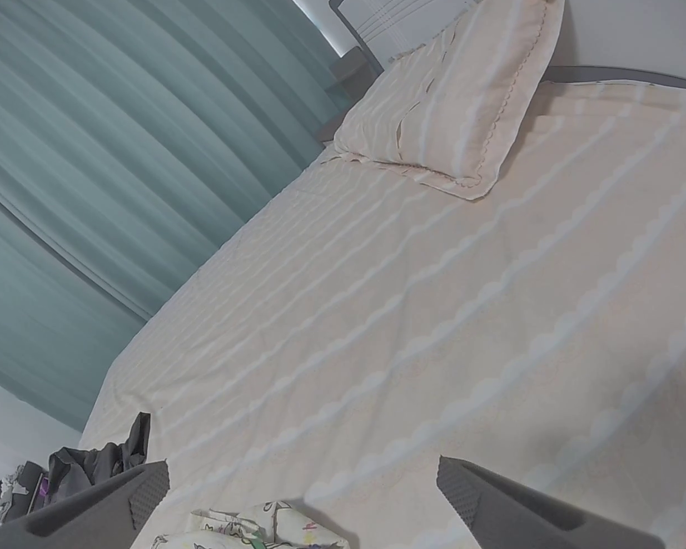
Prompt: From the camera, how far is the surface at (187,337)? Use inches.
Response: approx. 27.5 in

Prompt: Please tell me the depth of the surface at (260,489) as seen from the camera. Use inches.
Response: approx. 9.6 in

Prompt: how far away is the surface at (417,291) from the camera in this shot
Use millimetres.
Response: approx. 326 mm

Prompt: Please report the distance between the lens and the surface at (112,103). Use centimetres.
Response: approx. 100.9 cm

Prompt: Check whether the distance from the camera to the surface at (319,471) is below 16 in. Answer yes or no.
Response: yes

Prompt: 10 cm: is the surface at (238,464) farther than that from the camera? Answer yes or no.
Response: yes

